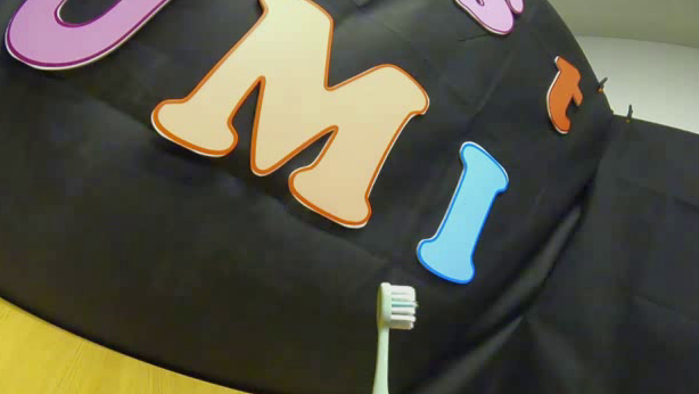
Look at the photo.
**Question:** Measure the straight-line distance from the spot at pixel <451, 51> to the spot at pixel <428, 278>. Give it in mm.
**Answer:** The distance is about 499 millimeters.

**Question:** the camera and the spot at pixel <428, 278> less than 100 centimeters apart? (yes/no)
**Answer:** yes

